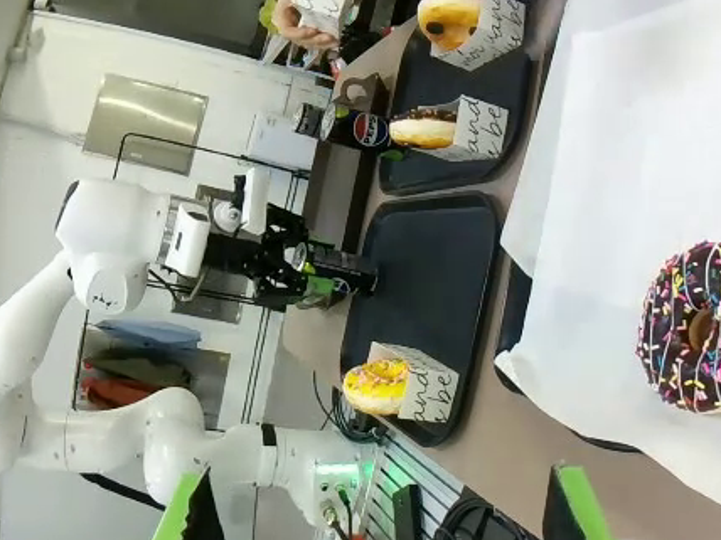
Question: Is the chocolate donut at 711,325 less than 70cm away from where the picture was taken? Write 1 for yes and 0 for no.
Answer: 1

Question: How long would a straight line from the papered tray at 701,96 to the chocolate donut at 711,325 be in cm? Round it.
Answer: Straight-line distance, the papered tray at 701,96 to the chocolate donut at 711,325: 17cm.

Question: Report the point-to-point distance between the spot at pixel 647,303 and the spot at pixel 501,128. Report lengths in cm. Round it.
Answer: The actual distance between the spot at pixel 647,303 and the spot at pixel 501,128 is close to 31cm.

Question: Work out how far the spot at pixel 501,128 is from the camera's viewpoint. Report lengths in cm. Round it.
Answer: The spot at pixel 501,128 has a depth from the camera of 59cm.

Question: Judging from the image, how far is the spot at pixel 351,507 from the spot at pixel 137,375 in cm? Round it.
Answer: The estimated distance from the spot at pixel 137,375 to the spot at pixel 351,507 is 352cm.

